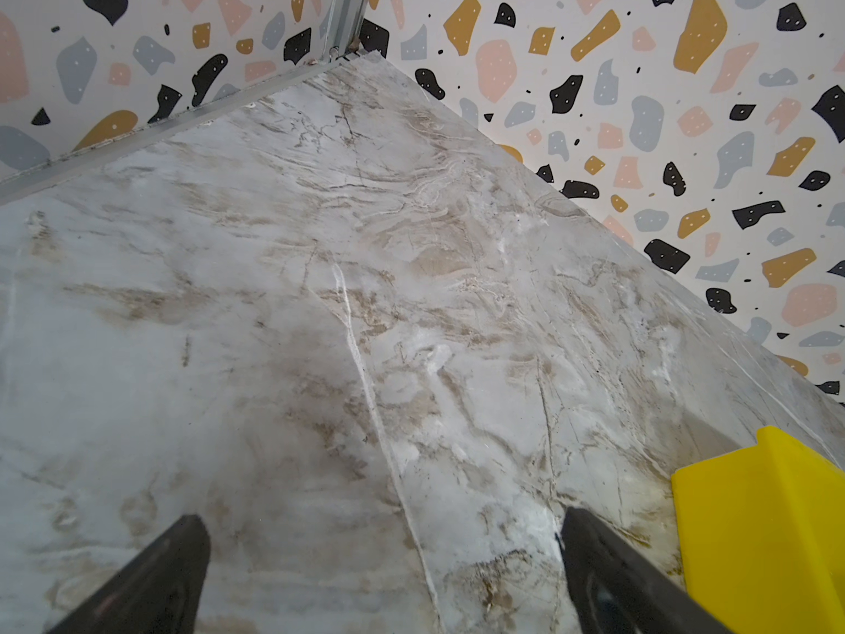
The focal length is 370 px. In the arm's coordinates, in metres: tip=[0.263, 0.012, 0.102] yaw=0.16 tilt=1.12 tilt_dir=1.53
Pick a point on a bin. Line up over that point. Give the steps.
Bin: pixel (780, 522)
Where the gripper would land: (301, 569)
Gap right in the image: about 0.259 m
Gap up in the image: about 0.021 m
Image right, in the arm's axes = (cos(yaw), sin(yaw)) = (cos(0.16), sin(0.16)) = (0.987, 0.159)
Image up, in the arm's axes = (-sin(yaw), cos(yaw)) = (-0.159, 0.987)
Move = gap right * image right + gap up * image up = 0.259 * (0.987, 0.159) + 0.021 * (-0.159, 0.987) = (0.252, 0.062) m
Target = tip + move = (0.263, 0.012) + (0.252, 0.062) = (0.515, 0.074) m
Distance to move = sqrt(0.252^2 + 0.062^2) = 0.260 m
Lined up to begin with (within 0.02 m)? 0.260 >= 0.02, so no
